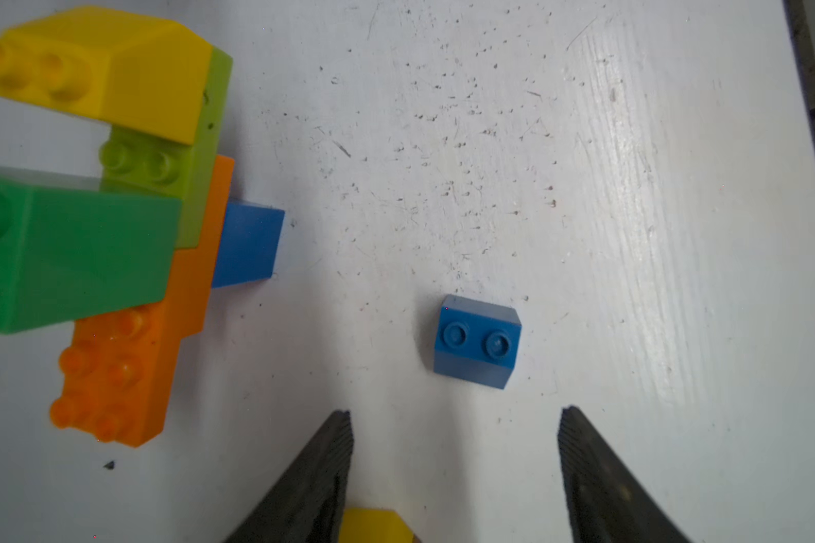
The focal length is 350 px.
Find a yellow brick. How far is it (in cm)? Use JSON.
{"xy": [118, 68], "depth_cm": 8.7}
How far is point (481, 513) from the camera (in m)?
0.158
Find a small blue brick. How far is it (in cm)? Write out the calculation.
Pixel: (478, 338)
Edges: (437, 333), (517, 350)
Size in pixels = √((517 - 437)² + (350 - 333)²) = 82 px
Real size ≈ 3.1 cm
Depth = focal length · real size / size in pixels = 350 · 3.1 / 82 = 13.2 cm
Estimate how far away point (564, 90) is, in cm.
16.0
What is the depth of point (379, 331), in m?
0.165
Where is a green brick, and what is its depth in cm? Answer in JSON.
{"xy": [66, 250], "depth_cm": 8.6}
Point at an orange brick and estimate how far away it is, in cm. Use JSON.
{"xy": [118, 361], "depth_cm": 11.3}
